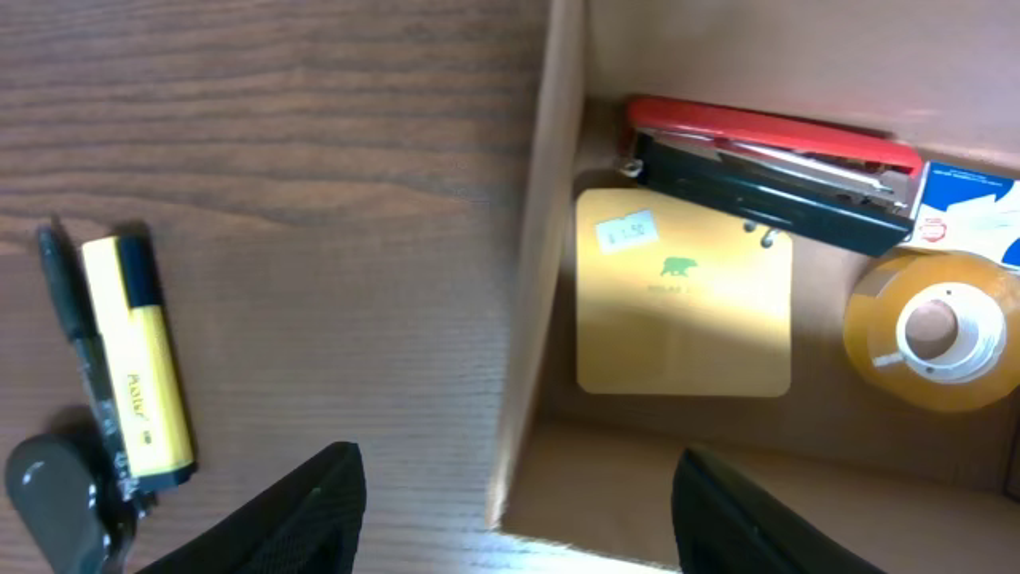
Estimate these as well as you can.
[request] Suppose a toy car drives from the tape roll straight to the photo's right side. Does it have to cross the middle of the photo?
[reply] no
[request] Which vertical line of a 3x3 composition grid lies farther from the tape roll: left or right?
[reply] left
